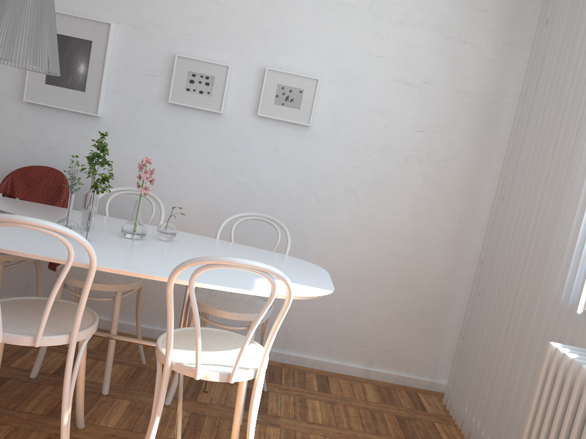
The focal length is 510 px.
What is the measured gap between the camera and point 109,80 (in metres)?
2.92

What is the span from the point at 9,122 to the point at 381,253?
2.32m

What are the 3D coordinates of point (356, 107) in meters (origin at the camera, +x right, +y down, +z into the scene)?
(0.37, -0.71, 2.95)

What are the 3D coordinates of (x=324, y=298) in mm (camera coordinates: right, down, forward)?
(194, 427, 3102)

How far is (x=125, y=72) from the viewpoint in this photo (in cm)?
291

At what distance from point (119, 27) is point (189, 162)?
0.85 meters

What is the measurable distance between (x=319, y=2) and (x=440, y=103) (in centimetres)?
90

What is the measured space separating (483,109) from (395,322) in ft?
4.51

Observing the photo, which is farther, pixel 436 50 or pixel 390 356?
pixel 390 356

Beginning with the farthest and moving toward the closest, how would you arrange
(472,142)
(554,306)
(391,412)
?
(472,142)
(391,412)
(554,306)

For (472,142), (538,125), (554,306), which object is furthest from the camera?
(472,142)

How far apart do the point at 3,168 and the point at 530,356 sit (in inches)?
117

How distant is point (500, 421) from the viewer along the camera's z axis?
2.30 meters

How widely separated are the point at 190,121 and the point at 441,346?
6.71 ft

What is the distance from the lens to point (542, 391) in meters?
1.81

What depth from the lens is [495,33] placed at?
2.90 meters

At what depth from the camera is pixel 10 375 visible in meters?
2.35

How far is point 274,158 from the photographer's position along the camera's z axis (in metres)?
2.99

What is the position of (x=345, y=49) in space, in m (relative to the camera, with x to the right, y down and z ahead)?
(0.30, -1.03, 2.91)

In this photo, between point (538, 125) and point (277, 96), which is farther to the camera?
point (277, 96)

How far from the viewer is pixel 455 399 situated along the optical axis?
284 cm

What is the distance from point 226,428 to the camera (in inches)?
89.6
